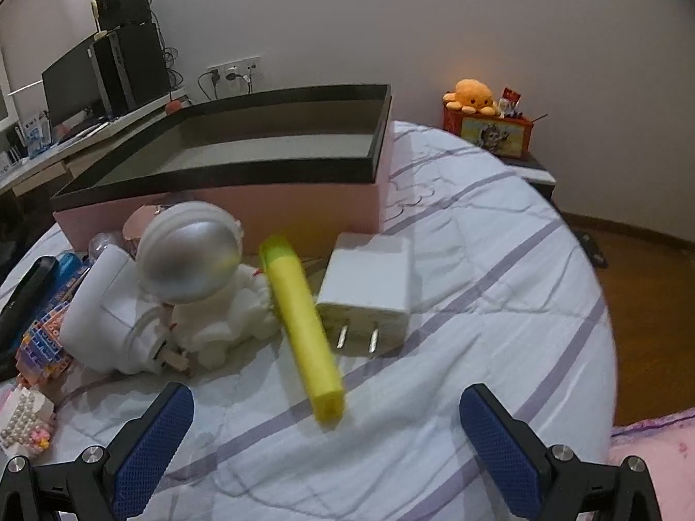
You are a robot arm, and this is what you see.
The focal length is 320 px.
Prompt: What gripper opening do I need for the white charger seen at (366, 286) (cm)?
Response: 4 centimetres

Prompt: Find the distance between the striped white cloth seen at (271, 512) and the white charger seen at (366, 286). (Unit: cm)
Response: 10 centimetres

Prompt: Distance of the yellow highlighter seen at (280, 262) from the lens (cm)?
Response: 15 centimetres

